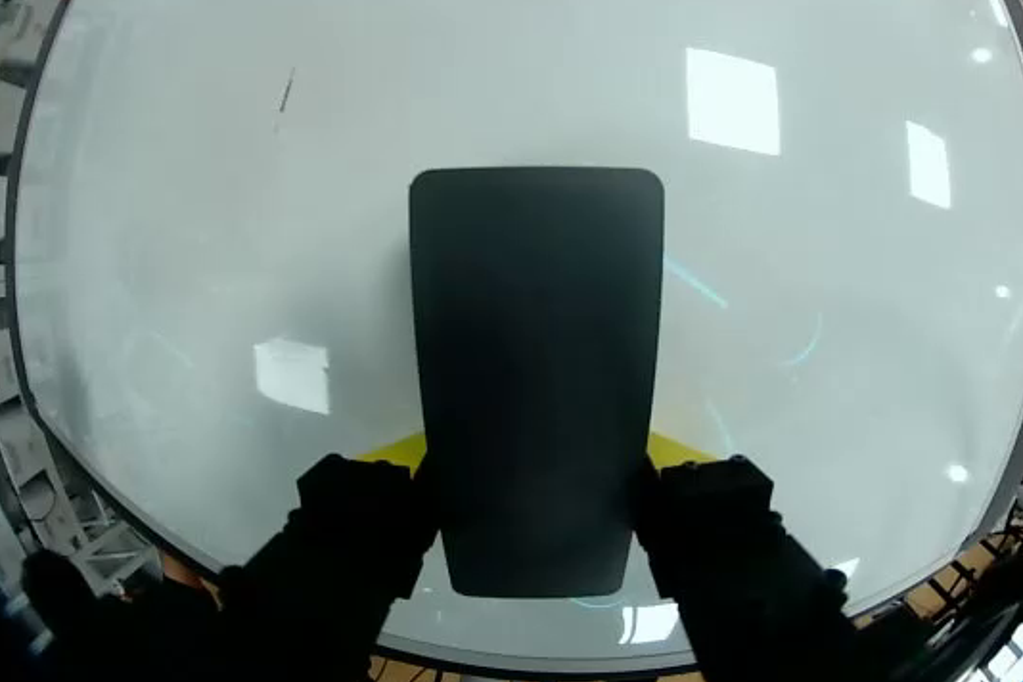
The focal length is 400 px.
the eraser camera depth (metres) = 0.077
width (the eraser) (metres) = 0.049
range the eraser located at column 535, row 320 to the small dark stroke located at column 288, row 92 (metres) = 0.114
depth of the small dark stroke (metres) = 0.108
